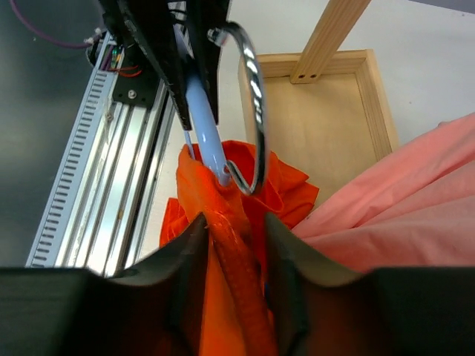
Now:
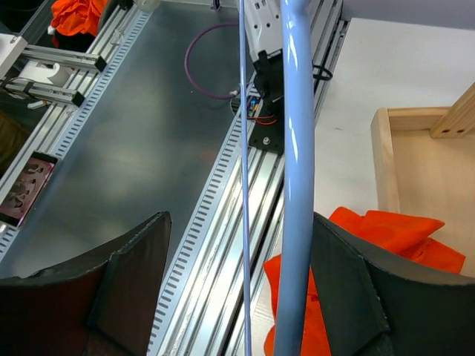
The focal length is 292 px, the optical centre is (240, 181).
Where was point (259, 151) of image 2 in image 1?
[125, 106]
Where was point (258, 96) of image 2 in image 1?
[118, 45]
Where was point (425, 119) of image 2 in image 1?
[284, 65]
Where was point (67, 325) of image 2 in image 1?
on the gripper
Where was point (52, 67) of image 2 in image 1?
out of view
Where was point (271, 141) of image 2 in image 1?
[137, 94]
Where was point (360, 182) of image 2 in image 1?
[231, 130]
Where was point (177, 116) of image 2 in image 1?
[19, 69]
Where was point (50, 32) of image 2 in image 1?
out of view
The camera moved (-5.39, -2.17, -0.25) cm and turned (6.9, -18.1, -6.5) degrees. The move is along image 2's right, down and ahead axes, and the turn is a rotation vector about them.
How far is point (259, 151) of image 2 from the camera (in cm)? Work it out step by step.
In image 1: (125, 106)
Lens distortion: small
Corrected for the turn = (125, 106) rotated by (-6.9, 18.1, 6.5) degrees = (230, 140)
Disparity in x = 230 - 259 = -29 px
Pixels from centre = 230 - 240 = -10 px
Depth = (focal length * move right - pixels from centre * move ahead) / disparity = (292 * (-5.39) - (-10) * (-0.25)) / (-29) = (-1573.88 - 2.5) / (-29) = -1576.38 / (-29) = 54.4 cm
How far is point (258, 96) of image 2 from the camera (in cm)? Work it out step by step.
In image 1: (118, 45)
Lens distortion: small
Corrected for the turn = (118, 45) rotated by (-6.9, 18.1, 6.5) degrees = (232, 87)
Disparity in x = 232 - 258 = -26 px
Pixels from centre = 232 - 240 = -8 px
Depth = (focal length * move right - pixels from centre * move ahead) / disparity = (292 * (-5.39) - (-8) * (-0.25)) / (-26) = (-1573.88 - 2) / (-26) = -1575.88 / (-26) = 60.6 cm
